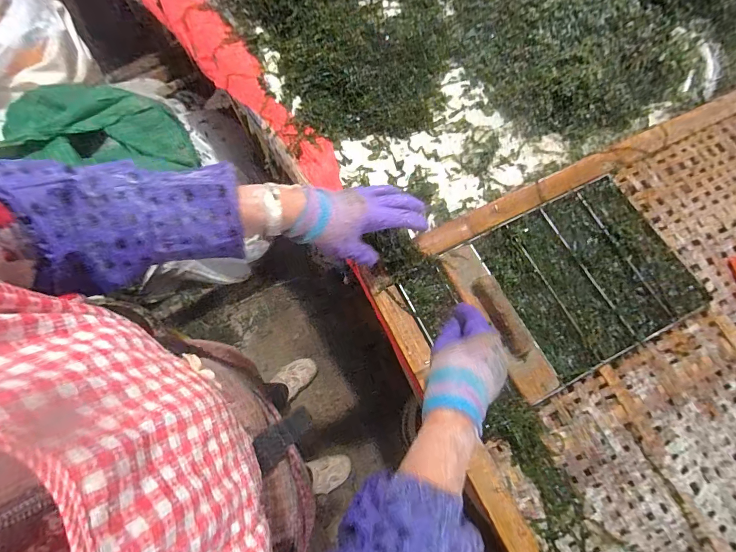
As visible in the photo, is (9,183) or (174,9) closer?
(9,183)

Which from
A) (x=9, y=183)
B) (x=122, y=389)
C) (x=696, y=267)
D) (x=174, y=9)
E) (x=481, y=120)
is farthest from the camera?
(x=174, y=9)

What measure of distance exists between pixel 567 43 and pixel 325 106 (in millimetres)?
440

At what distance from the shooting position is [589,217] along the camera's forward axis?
1.707 ft

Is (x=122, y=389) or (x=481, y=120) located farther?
(x=481, y=120)

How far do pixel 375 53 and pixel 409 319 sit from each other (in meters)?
0.51

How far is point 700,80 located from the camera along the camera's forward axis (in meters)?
0.62

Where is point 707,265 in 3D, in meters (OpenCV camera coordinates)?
(0.480, -0.015, 0.517)

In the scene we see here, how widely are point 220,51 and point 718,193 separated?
87.7 centimetres

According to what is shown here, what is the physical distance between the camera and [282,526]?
0.34m

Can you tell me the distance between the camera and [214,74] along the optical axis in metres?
0.69

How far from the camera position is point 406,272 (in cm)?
49.8

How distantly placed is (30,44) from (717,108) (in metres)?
1.55

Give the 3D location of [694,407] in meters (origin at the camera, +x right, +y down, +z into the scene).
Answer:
(0.418, 0.169, 0.468)

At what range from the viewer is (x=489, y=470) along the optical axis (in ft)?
1.45

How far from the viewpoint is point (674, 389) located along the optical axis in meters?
0.47

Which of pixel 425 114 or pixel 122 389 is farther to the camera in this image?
pixel 425 114

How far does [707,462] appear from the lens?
1.474 ft

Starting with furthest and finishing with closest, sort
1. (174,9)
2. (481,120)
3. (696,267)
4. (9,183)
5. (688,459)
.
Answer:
1. (174,9)
2. (481,120)
3. (696,267)
4. (688,459)
5. (9,183)

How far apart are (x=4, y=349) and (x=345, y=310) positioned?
3.747 feet

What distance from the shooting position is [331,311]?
51.82 inches

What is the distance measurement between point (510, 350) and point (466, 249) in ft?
0.48

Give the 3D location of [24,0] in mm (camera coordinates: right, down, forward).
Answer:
(-953, -764, 1014)
